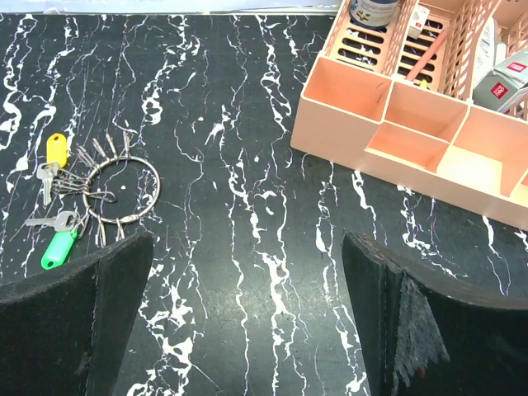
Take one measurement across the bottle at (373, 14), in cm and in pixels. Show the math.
Actual span ≈ 6.1 cm
Edge pixels: (351, 14), (393, 14)
Span in the image = 393 − 351 = 42 px
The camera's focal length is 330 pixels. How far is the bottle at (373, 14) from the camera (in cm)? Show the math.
Depth = focal length × actual span ÷ span in the image = 330 × 6.1 ÷ 42 = 47.9 cm
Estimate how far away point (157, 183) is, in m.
0.365
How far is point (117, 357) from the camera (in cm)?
11.2
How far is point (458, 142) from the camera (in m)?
0.371
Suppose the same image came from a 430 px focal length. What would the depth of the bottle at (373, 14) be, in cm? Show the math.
Depth = focal length × actual span ÷ span in the image = 430 × 6.1 ÷ 42 = 62.5 cm
